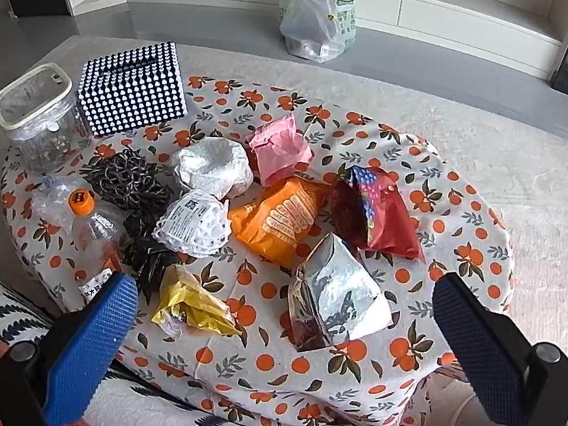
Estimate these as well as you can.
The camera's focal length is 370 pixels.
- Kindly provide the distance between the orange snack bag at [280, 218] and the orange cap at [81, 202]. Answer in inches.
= 9.9
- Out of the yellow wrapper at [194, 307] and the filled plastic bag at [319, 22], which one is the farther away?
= filled plastic bag
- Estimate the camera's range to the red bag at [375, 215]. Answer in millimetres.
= 445
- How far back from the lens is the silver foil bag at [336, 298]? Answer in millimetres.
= 400
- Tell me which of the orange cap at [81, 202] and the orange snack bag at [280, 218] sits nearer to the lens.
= orange cap
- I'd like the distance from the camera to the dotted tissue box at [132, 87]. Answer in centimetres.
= 58.2
